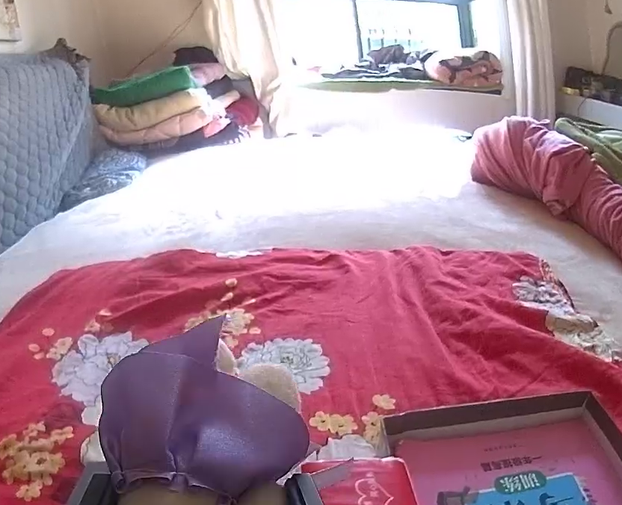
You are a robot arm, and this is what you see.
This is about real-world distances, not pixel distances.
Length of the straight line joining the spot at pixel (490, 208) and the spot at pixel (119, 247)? 79.8 centimetres.
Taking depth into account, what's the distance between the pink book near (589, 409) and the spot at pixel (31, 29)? 230.0 centimetres.
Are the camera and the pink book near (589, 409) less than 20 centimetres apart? No.
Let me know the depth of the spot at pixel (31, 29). 166.9 centimetres.
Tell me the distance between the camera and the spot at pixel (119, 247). 85.9 centimetres.
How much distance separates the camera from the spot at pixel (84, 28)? 223.2 centimetres.
